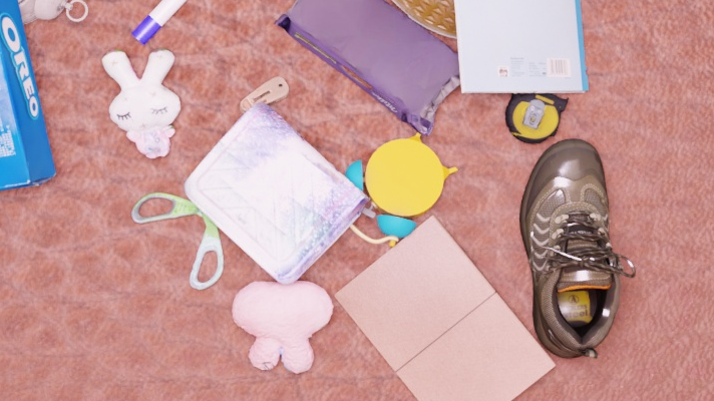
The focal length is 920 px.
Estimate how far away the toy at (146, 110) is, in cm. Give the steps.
Edge pixels: (152, 51), (166, 156)
Real size ≈ 11.3 cm
Size in pixels = √((166 - 152)² + (156 - 51)²) = 106 px
Distance from the camera = focal length × real size / size in pixels = 920 × 11.3 / 106 = 98.1 cm
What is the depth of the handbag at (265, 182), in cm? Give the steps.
Edge pixels: (218, 141), (331, 246)
Real size ≈ 16.2 cm
Size in pixels = √((331 - 218)² + (246 - 141)²) = 154 px
Distance from the camera = focal length × real size / size in pixels = 920 × 16.2 / 154 = 96.8 cm
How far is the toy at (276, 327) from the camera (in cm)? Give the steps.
Edge pixels: (231, 312), (333, 312)
Real size ≈ 10.9 cm
Size in pixels = 333 - 231 = 102 px
Distance from the camera = focal length × real size / size in pixels = 920 × 10.9 / 102 = 98.3 cm
